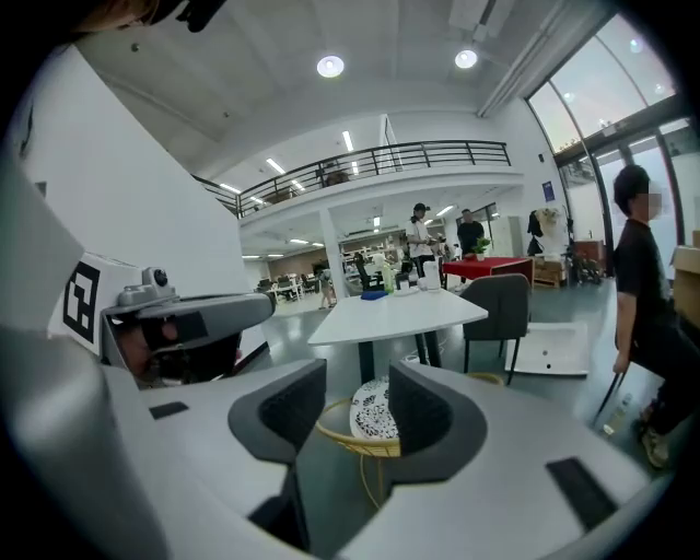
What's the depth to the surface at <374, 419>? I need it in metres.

0.495

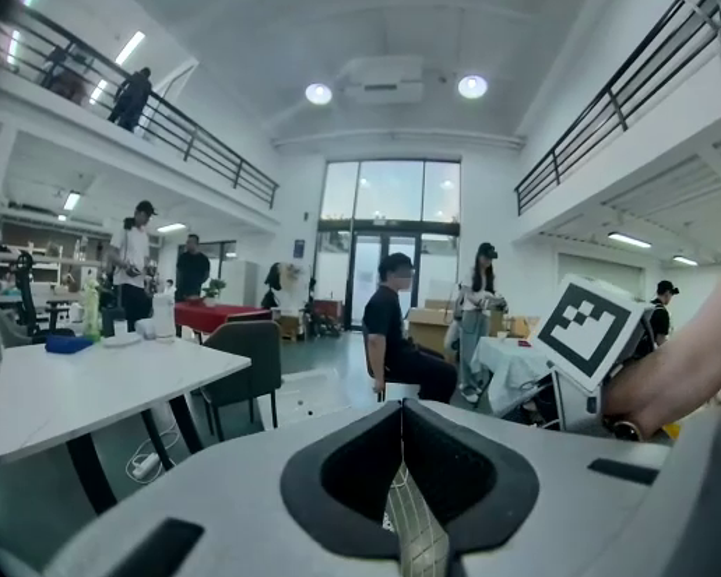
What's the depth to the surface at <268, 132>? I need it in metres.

4.698

